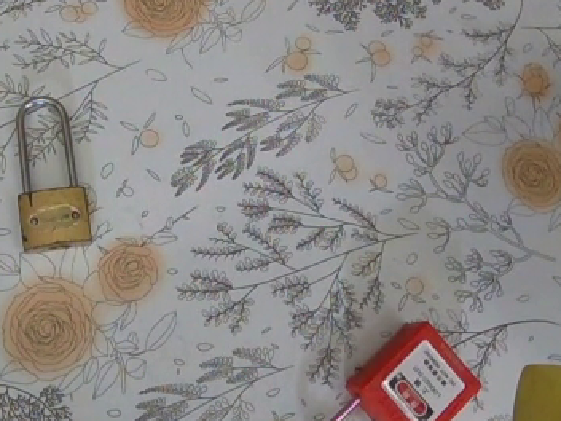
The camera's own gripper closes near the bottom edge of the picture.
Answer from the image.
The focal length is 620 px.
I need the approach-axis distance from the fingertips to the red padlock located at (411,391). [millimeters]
Along the gripper's pointing direction, the red padlock located at (411,391) lies ahead of the fingertips by 132 mm.
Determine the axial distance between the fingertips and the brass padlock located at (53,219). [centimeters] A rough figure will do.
Moving straight along its axis, the tool tip reaches the level of the brass padlock located at (53,219) after 17 cm.
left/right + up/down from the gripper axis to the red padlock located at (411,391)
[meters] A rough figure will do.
Aligning the claw with the red padlock located at (411,391) in the gripper's frame takes 0.08 m to the right and 0.13 m down.
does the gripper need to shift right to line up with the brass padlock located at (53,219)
No.
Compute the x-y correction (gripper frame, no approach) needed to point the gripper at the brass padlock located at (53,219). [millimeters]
The sideways and vertical offset from the gripper's axis to the brass padlock located at (53,219) is 79 mm to the left and 65 mm down.
